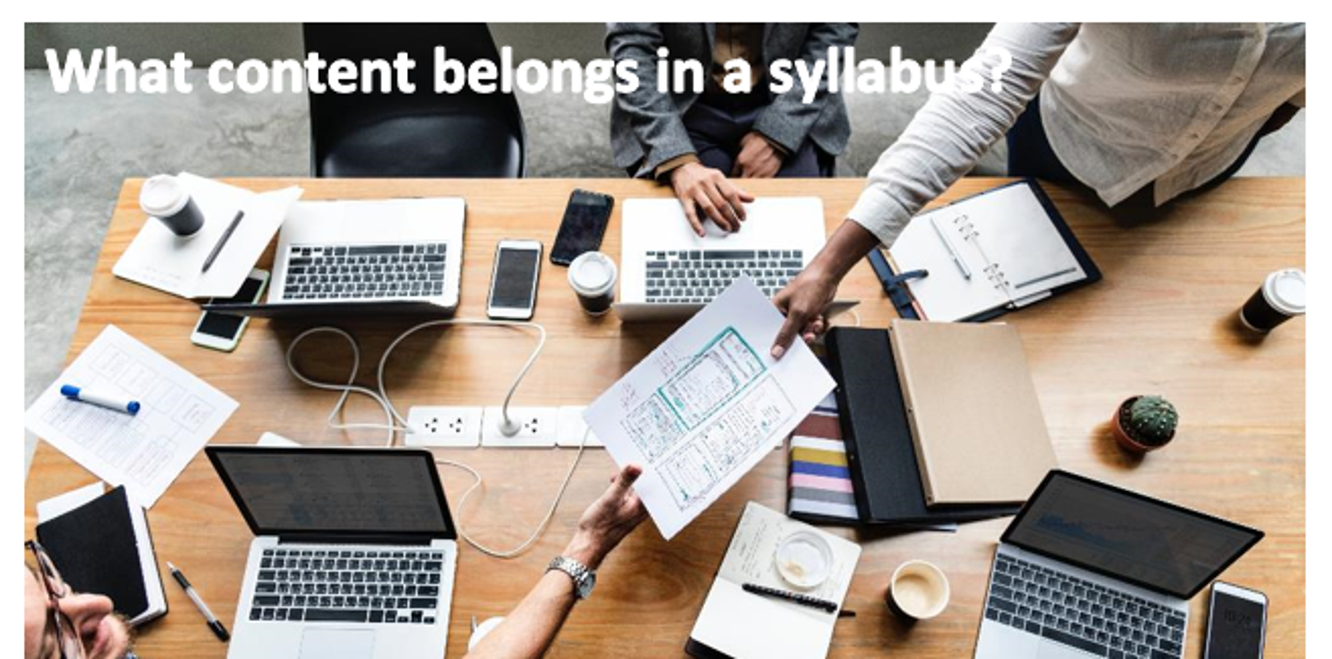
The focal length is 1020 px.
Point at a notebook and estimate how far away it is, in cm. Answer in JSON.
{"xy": [984, 256], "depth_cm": 151.3}
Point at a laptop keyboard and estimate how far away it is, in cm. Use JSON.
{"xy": [347, 587], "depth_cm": 128.8}
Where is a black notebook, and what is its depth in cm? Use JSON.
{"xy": [884, 434], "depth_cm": 135.0}
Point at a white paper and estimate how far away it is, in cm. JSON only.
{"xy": [708, 404], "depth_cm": 132.1}
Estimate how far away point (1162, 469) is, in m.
1.373
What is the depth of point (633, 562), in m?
1.310
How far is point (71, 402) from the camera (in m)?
1.413
